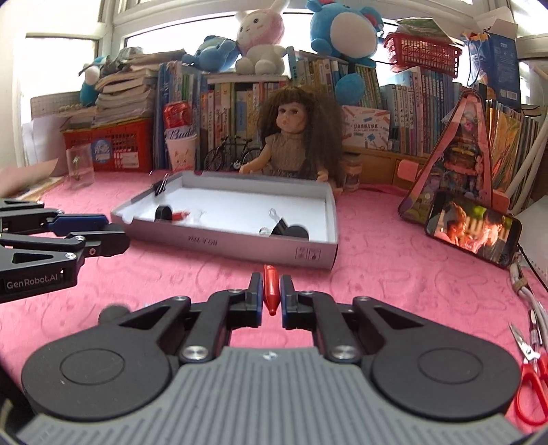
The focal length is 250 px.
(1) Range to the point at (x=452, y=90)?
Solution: 47.8 cm
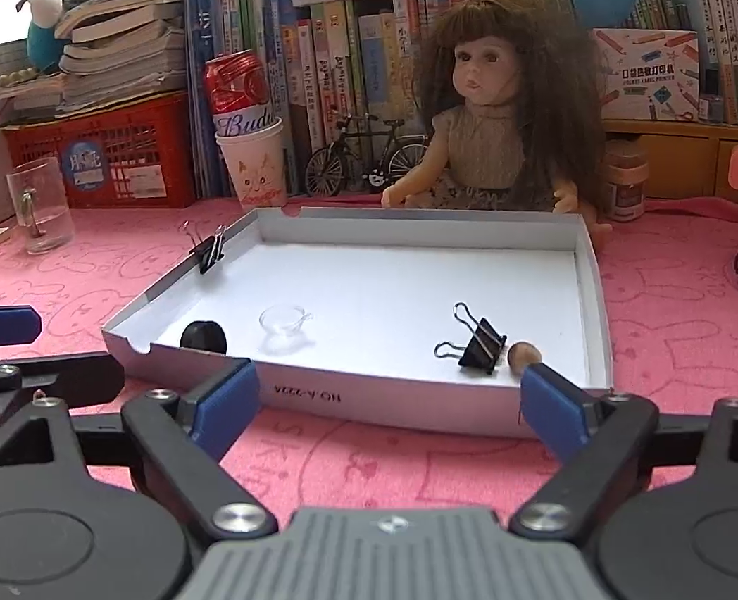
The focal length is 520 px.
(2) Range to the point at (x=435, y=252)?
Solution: 44.7 cm
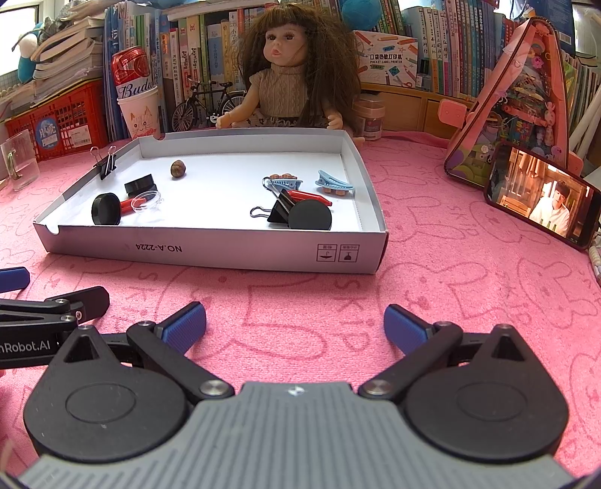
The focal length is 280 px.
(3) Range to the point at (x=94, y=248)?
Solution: 18.2 cm
